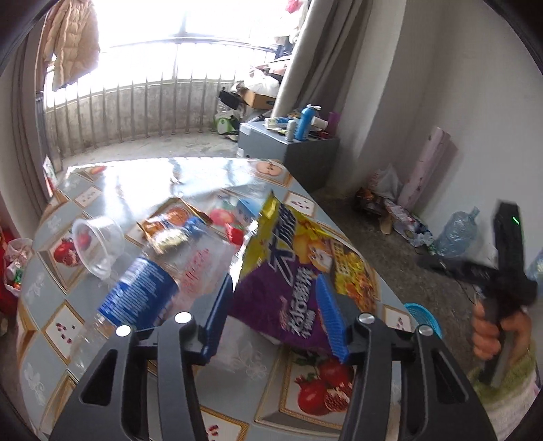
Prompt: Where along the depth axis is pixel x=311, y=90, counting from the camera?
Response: 114.4 cm

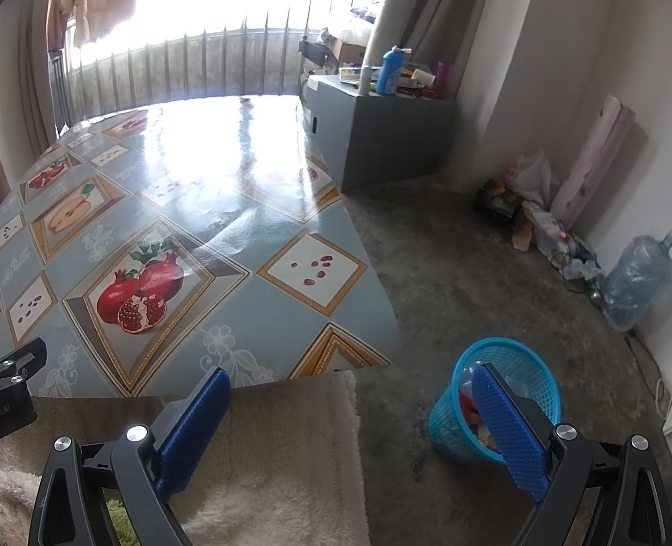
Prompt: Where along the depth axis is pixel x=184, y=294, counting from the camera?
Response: 18.6 cm

